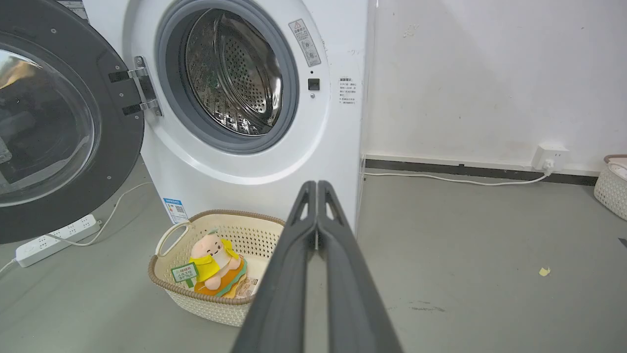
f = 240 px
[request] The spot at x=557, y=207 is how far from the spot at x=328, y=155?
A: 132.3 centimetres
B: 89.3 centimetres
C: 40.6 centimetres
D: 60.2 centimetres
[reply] B
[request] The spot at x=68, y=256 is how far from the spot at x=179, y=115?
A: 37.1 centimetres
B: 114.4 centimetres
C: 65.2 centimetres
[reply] C
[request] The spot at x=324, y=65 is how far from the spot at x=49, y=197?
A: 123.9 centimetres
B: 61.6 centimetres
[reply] B
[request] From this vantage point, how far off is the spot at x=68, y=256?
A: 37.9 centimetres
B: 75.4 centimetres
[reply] B
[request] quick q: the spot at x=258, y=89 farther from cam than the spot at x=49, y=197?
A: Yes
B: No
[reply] A
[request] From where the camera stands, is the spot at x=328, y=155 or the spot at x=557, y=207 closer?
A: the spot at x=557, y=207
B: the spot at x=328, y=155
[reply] B
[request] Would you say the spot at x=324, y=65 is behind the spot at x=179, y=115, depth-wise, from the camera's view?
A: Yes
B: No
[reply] B
